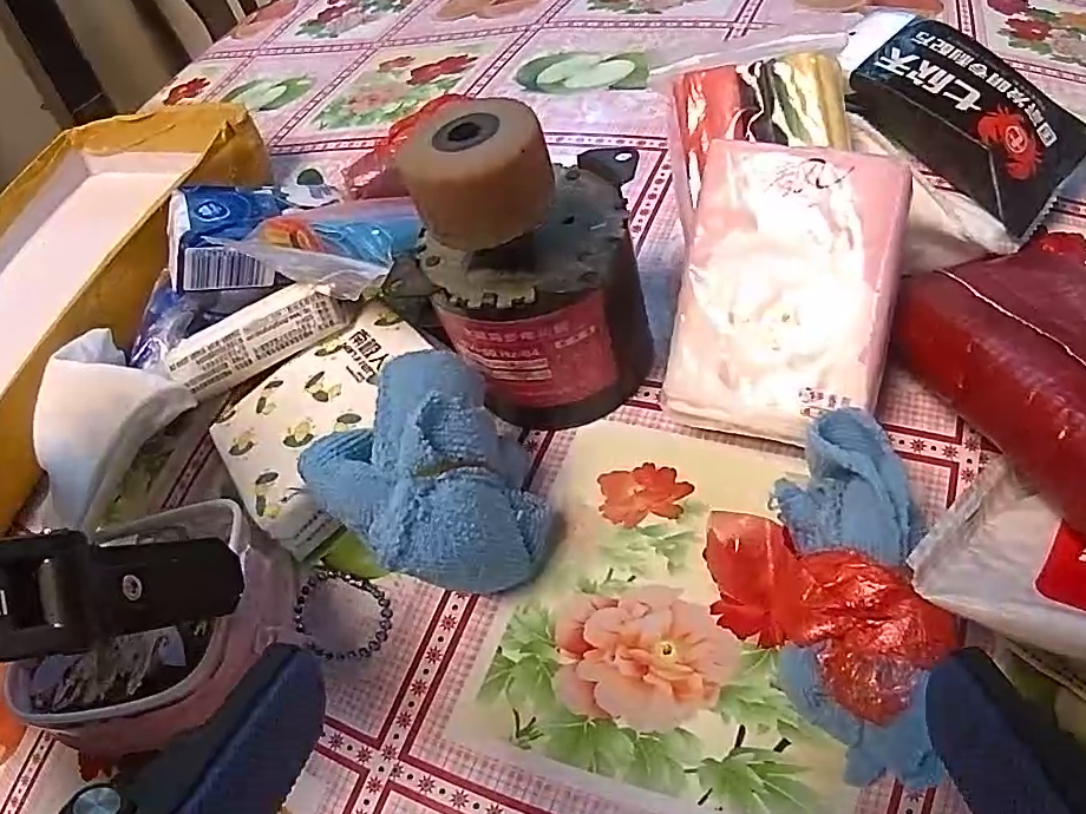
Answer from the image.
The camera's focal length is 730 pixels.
1. To slide the pink tissue pack near <795, 253> toward the centre of the photo, which side of it should I push, right or left?
Right.
2. Viewed in portrait after an anticlockwise quarter-turn, does the black snack bag near <933, 87> lie toward the top or bottom?
Top.
